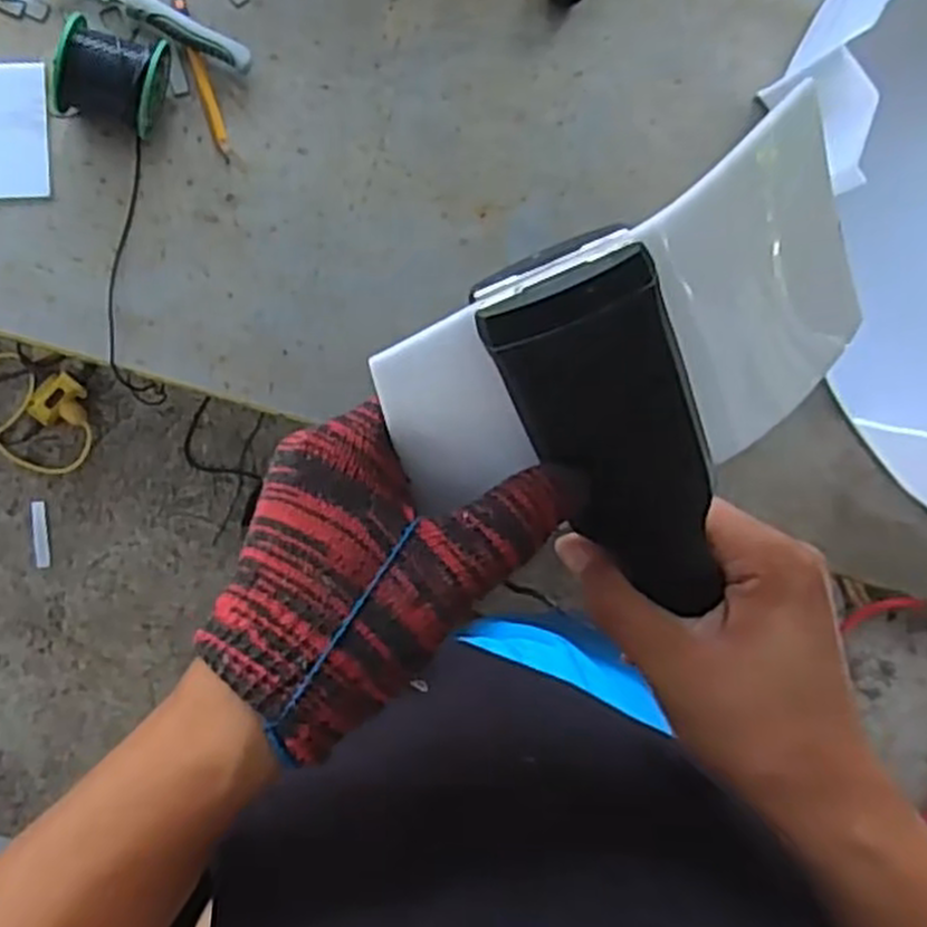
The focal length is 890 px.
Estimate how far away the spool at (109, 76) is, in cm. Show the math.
Opposite edges: (52, 60), (166, 95)
Actual size ≈ 8.7 cm
Size in the image = sqrt((166 - 52)^2 + (95 - 60)^2) = 119 px
Depth = focal length * actual size / size in the image = 890 * 8.7 / 119 = 65.1 cm
